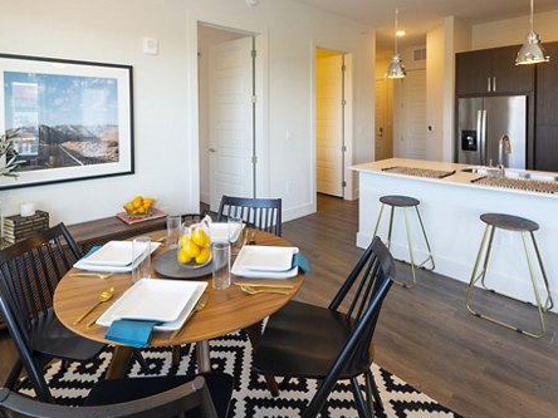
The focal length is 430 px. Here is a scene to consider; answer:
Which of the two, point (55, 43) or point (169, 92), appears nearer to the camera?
point (55, 43)

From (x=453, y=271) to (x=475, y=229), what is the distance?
425 millimetres

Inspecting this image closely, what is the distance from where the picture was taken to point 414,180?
394cm

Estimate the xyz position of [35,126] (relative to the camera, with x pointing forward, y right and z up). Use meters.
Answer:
(3.15, -1.76, 0.60)

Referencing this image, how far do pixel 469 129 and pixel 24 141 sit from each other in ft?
18.7

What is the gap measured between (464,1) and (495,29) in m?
1.46

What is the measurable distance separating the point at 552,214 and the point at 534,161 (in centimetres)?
328

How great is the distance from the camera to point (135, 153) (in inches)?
149

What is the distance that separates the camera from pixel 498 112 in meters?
6.02

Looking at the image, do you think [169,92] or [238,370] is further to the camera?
[169,92]

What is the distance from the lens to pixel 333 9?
5.66 meters

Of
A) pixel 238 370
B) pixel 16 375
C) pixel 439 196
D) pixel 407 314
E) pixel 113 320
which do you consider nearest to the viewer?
pixel 113 320

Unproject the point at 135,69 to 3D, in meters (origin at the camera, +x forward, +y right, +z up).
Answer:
(3.70, -1.22, 1.18)

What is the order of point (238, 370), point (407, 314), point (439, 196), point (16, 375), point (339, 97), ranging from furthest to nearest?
1. point (339, 97)
2. point (439, 196)
3. point (407, 314)
4. point (238, 370)
5. point (16, 375)

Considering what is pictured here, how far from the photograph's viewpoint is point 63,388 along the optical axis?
86.4 inches

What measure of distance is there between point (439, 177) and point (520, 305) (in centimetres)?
117

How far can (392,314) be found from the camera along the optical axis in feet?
9.91

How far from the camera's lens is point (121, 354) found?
1699 mm

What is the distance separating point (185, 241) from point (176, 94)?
2.58 meters

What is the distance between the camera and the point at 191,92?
4121mm

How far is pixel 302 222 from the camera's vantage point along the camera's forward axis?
5.59 meters

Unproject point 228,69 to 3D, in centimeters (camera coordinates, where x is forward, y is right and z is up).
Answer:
(553, -65, 177)

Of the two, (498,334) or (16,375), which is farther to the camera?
(498,334)
